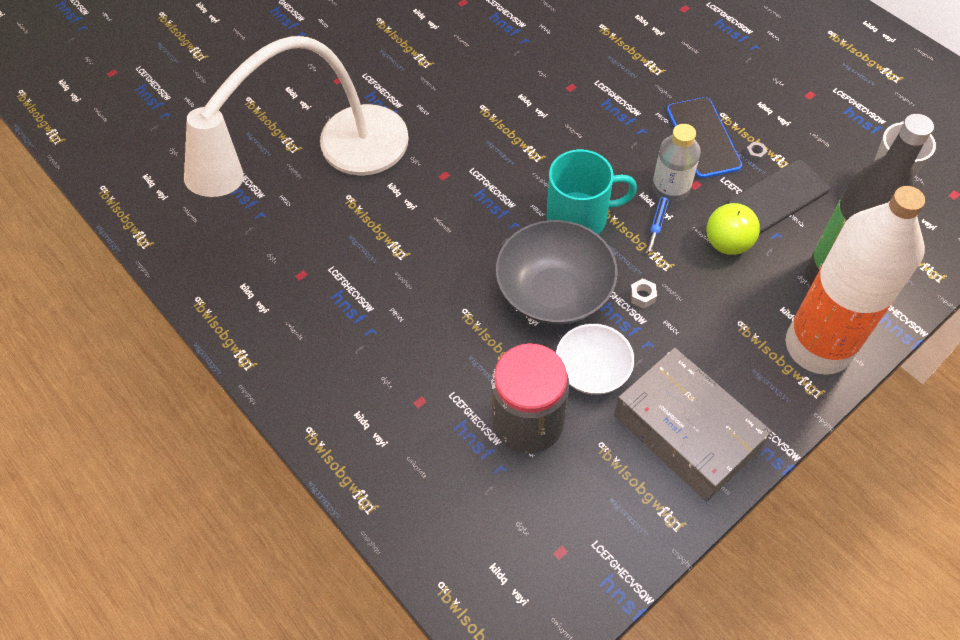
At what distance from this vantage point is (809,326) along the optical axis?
1.135m

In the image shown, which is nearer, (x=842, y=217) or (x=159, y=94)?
(x=842, y=217)

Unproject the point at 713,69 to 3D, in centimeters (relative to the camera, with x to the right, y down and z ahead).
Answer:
(36.6, -39.3, 146.0)

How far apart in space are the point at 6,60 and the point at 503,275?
2.999ft

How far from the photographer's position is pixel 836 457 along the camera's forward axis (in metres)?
1.926

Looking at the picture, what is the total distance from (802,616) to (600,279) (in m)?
0.924

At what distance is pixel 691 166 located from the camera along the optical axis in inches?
50.02

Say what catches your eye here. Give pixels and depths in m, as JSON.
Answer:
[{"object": "bowl", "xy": [556, 271], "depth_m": 1.274}, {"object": "screwdriver", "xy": [658, 220], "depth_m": 1.301}]

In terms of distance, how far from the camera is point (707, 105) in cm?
141.2

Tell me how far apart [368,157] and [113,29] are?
1.743 feet

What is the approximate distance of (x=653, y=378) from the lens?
1.132 meters

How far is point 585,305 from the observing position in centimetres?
123.9

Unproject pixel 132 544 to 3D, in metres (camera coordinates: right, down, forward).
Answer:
(-0.697, 0.450, 1.869)

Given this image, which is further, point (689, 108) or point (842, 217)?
point (689, 108)

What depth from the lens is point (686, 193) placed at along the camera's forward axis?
4.353 ft

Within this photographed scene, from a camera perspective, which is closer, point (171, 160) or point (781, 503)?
point (171, 160)

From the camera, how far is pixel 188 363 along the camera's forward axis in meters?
2.072

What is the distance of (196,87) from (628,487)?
912 mm
